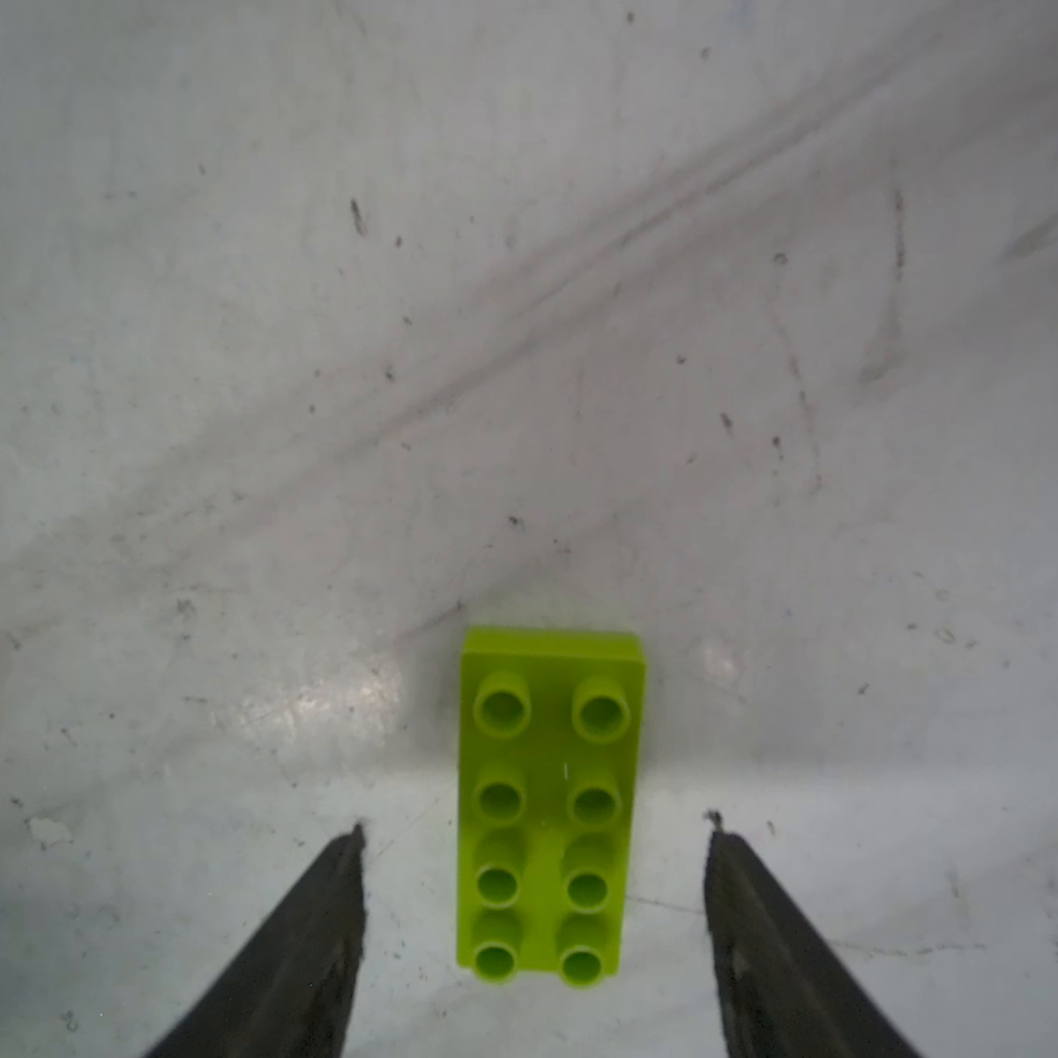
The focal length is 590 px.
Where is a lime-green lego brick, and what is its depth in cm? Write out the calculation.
Pixel: (552, 689)
Edge pixels: (539, 971), (555, 632)
Size in the image = √((555 − 539)² + (971 − 632)²) = 339 px
Physical size ≈ 6.2 cm
Depth = focal length × physical size ÷ size in the image = 590 × 6.2 ÷ 339 = 10.8 cm
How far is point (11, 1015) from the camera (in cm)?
13.3
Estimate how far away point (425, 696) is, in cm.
11.3
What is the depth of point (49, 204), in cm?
9.5
